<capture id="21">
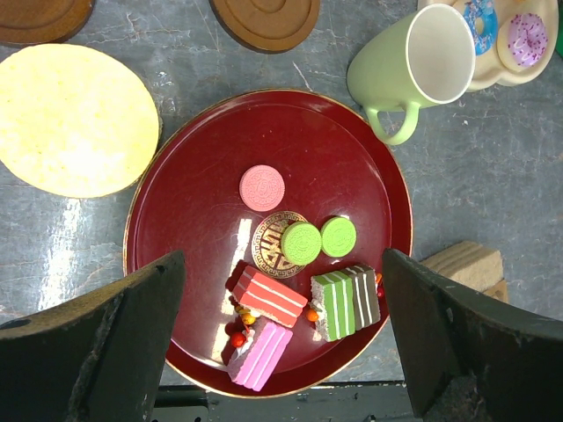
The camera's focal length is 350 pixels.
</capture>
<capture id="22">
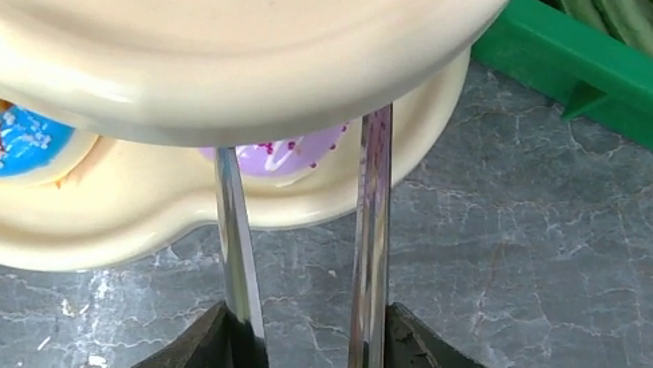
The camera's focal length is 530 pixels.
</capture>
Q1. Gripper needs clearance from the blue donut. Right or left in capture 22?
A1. Right

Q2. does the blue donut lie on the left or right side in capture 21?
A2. Right

